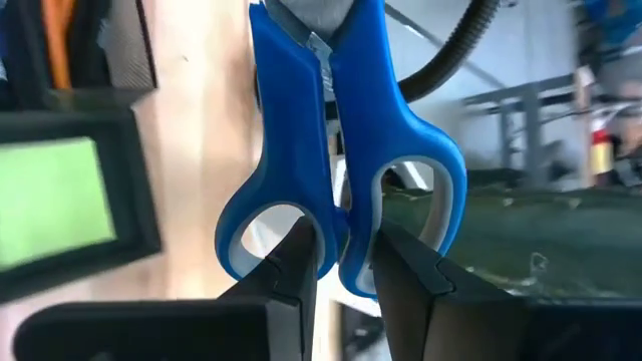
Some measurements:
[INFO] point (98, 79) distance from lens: 0.220 m
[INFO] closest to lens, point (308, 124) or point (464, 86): point (308, 124)
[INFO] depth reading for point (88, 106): 0.206 m
